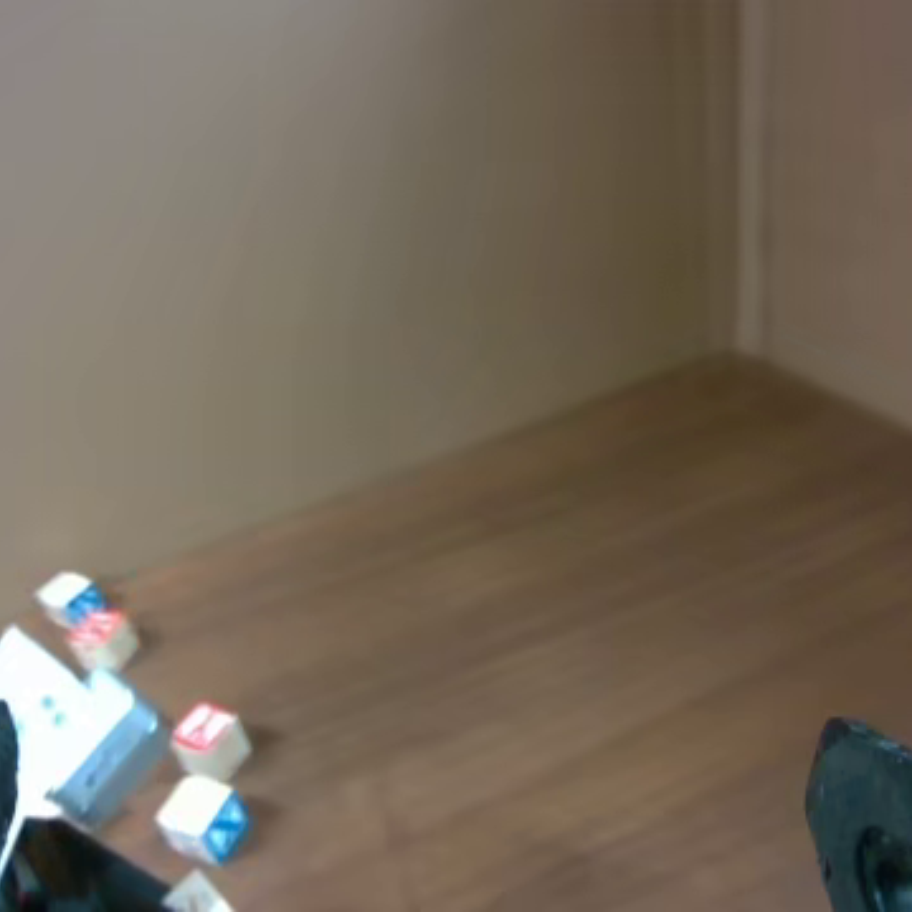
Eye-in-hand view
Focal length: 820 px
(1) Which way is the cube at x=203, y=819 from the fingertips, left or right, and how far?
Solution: 11.1 cm to the left
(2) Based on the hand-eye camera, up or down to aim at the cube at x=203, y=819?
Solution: Down
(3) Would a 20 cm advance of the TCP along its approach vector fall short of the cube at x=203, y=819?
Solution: Yes
